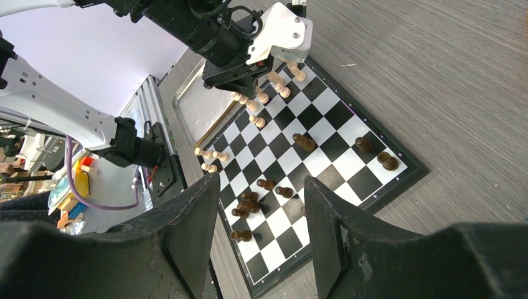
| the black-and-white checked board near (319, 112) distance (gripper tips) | 263 mm |
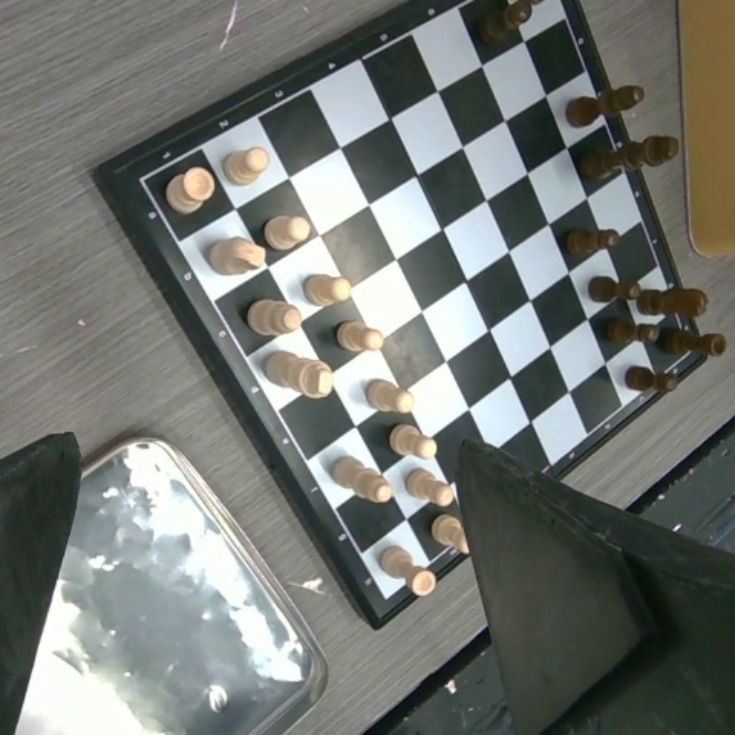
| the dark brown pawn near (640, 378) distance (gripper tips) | 339 mm |
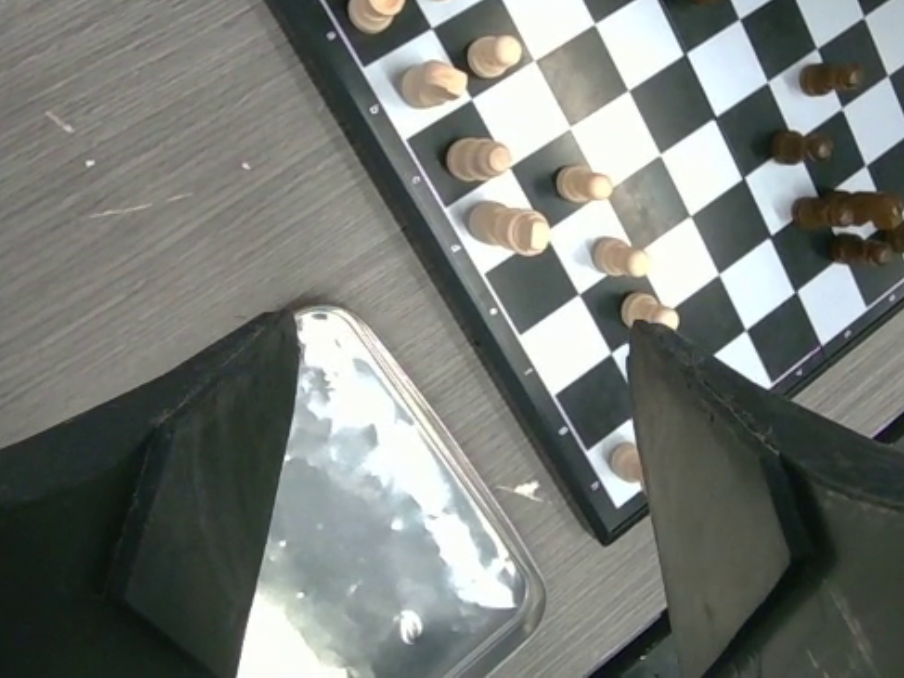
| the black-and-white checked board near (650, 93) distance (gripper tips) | 227 mm |
